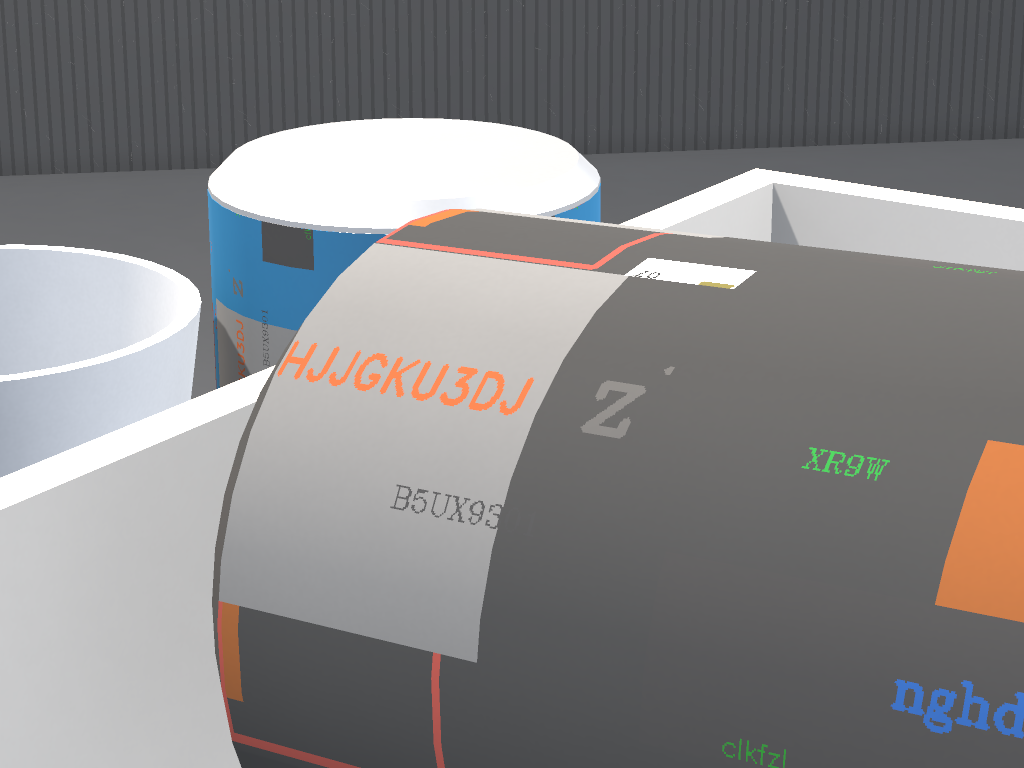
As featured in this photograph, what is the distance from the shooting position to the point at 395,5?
3.731 m

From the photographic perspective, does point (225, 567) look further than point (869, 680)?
Yes

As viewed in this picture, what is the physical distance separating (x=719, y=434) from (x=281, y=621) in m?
0.053

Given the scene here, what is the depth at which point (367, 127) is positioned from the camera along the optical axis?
0.483 metres

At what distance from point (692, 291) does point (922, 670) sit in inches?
2.05

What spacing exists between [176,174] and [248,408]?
11.440 feet

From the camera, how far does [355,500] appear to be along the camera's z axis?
249 mm

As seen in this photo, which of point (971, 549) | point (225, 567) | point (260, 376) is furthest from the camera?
point (260, 376)

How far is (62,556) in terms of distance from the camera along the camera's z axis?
0.272 m

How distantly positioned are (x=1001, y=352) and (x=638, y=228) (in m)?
0.058

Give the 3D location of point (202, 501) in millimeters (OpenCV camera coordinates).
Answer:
(-37, 14, 291)

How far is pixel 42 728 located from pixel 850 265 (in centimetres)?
10.4

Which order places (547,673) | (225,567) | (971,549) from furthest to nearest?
(225,567), (547,673), (971,549)

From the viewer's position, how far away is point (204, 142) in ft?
12.321

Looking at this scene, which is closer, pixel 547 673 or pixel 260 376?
pixel 547 673

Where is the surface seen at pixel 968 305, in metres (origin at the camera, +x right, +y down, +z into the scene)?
(0.044, -0.008, 0.236)

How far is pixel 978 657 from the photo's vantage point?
211mm

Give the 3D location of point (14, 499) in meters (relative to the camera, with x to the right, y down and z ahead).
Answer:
(-0.054, 0.013, 0.265)

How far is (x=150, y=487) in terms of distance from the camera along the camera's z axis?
11.11 inches

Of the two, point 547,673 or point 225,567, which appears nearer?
point 547,673

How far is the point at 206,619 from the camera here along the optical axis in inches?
11.63

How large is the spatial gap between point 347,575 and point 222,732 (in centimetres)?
6.2

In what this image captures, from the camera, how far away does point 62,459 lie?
0.277 metres
